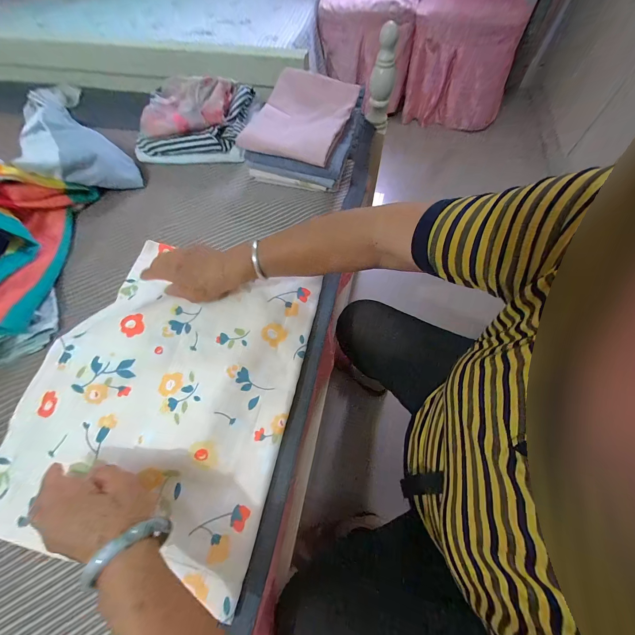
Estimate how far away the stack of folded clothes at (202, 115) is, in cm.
62.4
